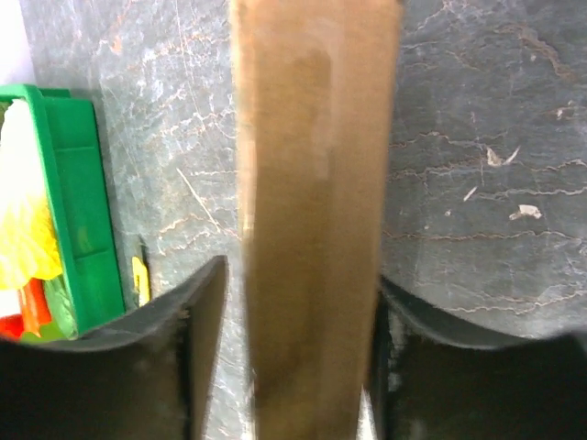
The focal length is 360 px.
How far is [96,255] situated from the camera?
1.371ft

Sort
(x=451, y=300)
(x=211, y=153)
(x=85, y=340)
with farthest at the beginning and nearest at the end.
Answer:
(x=211, y=153) > (x=451, y=300) > (x=85, y=340)

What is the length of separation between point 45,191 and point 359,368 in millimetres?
383

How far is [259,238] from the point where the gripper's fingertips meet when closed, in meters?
0.041

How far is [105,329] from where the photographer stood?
79 millimetres

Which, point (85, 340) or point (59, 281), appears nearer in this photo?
point (85, 340)

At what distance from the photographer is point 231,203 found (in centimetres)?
26.8

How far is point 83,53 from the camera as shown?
37.5cm

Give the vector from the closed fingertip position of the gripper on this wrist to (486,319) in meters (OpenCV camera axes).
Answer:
(0.092, 0.027, 0.015)

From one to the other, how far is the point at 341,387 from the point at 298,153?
0.078m

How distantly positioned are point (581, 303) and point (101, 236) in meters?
0.439

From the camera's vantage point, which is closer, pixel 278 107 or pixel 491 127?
pixel 278 107

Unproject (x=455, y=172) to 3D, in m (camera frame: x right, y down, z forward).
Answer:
(0.072, -0.021, 0.158)

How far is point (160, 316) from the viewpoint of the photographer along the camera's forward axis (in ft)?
0.284

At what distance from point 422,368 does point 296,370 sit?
0.061 metres

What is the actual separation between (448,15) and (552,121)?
5.9 centimetres

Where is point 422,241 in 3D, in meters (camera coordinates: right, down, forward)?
(0.064, 0.010, 0.176)

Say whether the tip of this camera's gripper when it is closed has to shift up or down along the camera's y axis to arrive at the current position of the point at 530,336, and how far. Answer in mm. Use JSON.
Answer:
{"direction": "down", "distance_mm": 32}

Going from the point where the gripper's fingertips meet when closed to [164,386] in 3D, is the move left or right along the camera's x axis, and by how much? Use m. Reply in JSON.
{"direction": "left", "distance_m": 0.024}

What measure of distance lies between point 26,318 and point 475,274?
1.779ft

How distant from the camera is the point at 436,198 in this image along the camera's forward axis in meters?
0.166

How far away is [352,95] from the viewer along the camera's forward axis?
10.1 cm

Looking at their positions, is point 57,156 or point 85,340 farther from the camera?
point 57,156

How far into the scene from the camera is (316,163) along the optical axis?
0.104 metres

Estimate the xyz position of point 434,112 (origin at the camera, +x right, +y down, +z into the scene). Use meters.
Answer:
(0.063, -0.048, 0.157)

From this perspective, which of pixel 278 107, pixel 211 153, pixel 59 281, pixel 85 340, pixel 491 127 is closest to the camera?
pixel 85 340

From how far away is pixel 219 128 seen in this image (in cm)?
25.6
